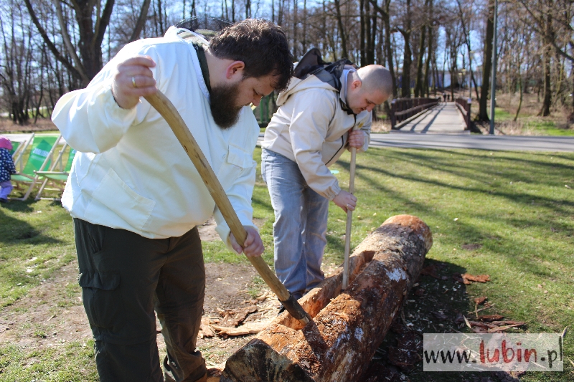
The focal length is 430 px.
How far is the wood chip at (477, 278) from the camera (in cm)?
398.8
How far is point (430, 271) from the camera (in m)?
4.229
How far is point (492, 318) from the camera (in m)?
3.350
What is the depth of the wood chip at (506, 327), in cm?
320.8
